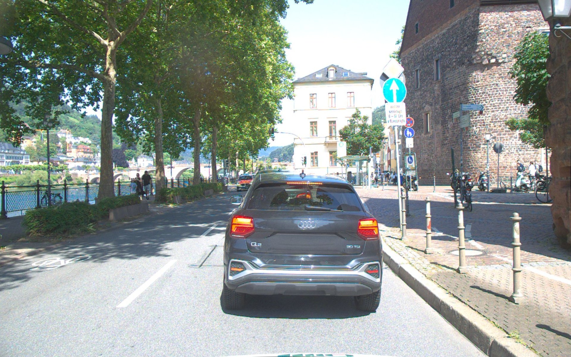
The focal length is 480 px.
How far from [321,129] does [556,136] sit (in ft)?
201

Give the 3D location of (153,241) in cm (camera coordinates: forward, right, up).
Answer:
(1122, -320, -147)

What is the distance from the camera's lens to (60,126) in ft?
75.2

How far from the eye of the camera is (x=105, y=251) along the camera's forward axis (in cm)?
1021

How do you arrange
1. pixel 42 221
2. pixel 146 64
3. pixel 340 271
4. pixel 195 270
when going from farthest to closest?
pixel 146 64, pixel 42 221, pixel 195 270, pixel 340 271

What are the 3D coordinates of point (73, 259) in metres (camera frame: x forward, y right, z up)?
(9.33, -4.21, -1.55)

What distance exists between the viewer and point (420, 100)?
5021cm

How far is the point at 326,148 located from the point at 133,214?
51523 millimetres

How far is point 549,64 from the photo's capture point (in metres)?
8.27

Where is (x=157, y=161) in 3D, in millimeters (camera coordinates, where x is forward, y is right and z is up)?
(27193, -7495, 754)

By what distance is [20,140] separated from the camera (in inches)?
840

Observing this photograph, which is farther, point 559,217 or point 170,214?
point 170,214

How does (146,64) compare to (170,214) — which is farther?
(146,64)

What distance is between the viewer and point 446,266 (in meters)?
6.88

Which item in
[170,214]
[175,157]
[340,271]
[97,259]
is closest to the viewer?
[340,271]

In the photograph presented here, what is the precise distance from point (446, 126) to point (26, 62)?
117ft

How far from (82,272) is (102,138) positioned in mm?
11819

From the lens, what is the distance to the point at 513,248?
7970 mm

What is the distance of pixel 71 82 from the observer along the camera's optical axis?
2397 centimetres

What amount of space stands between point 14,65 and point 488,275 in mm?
15051

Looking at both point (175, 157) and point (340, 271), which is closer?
point (340, 271)

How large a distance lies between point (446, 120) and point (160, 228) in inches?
1418

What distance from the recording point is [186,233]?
1236 centimetres
